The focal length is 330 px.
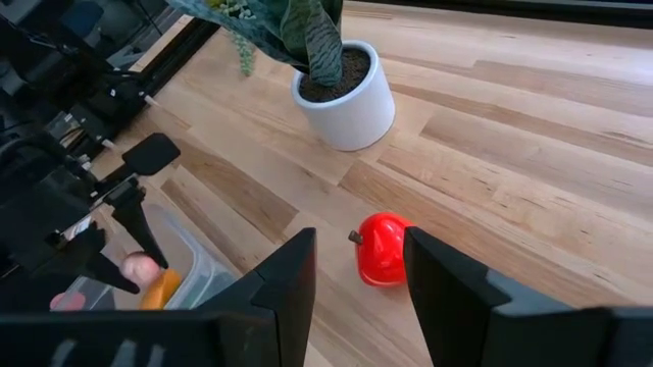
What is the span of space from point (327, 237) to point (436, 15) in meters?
0.324

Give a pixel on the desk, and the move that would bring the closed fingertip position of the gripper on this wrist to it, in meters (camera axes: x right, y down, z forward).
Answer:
(510, 133), offset (0.157, -0.067, 0.199)

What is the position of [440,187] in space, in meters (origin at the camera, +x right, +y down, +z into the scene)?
(0.101, 0.002, 0.310)

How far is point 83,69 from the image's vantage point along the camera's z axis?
549 millimetres

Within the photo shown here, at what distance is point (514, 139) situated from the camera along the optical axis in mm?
304

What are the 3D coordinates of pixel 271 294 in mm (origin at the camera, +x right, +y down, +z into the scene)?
(-12, 21, 64)

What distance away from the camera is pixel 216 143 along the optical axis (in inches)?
18.95

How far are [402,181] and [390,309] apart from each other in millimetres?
121

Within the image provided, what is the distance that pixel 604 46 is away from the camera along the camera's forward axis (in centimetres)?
31.4

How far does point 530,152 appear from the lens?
29.2 centimetres

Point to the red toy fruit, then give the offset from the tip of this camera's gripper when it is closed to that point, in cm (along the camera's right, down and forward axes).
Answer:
[380, 250], offset (2.5, 3.0, 13.8)

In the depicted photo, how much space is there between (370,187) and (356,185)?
1.6 centimetres

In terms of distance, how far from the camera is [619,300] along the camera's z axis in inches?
8.63

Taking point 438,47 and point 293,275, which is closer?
point 293,275

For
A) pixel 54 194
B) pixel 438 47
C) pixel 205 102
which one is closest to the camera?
pixel 54 194

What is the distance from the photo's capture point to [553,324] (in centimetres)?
4.3

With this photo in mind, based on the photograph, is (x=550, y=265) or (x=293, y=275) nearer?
(x=293, y=275)

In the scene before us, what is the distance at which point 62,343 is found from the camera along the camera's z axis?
0.036 meters

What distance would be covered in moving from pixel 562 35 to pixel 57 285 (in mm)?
665
